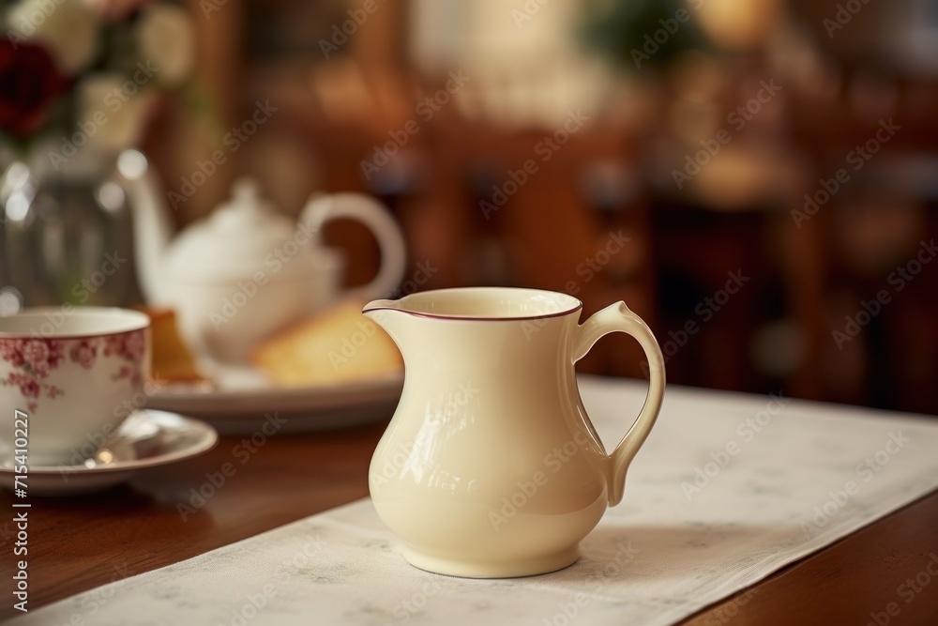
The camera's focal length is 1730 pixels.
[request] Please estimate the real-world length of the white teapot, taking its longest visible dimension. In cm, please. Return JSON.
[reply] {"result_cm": 21}
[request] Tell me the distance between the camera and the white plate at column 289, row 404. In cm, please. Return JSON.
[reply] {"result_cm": 118}
